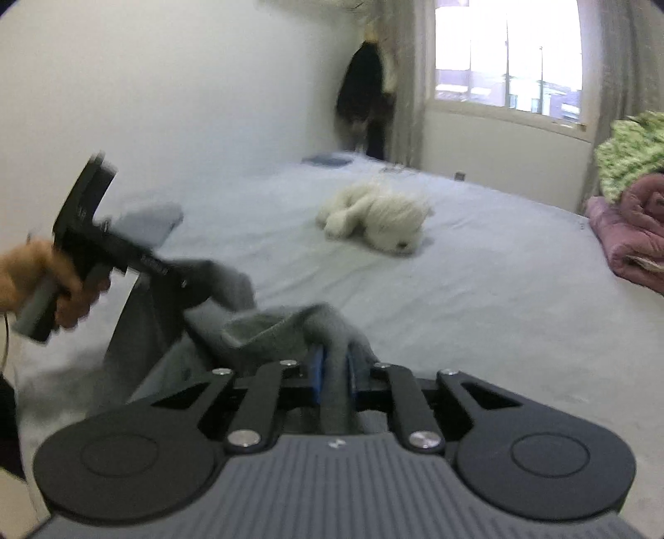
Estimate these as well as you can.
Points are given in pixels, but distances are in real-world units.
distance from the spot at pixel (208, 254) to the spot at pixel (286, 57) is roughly 1.87 m
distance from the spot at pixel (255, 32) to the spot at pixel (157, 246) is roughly 1.71 m
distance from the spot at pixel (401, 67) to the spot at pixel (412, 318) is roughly 2.45 m
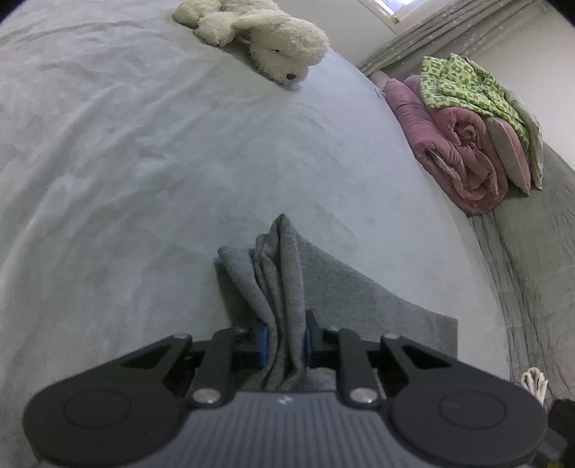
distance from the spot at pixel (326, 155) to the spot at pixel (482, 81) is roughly 1.03 m
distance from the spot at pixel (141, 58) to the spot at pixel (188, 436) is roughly 0.32 m
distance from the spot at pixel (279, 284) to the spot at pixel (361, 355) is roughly 0.07 m
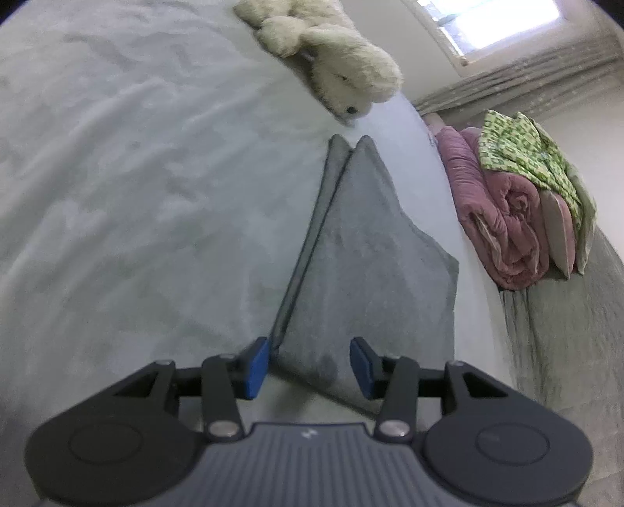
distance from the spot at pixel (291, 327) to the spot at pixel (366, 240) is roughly 0.13 m
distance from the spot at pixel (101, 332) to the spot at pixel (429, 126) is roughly 2.06 m
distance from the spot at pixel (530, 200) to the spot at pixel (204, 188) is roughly 1.00 m
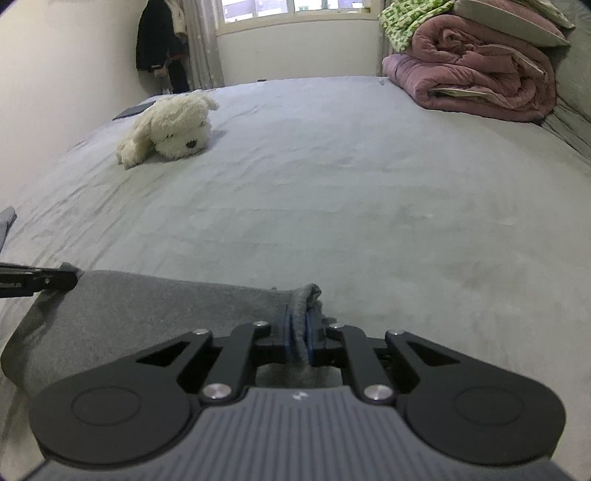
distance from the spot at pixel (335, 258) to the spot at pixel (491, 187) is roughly 0.25 m
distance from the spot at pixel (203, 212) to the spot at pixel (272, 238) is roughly 0.10 m
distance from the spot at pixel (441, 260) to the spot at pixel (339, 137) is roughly 0.31 m
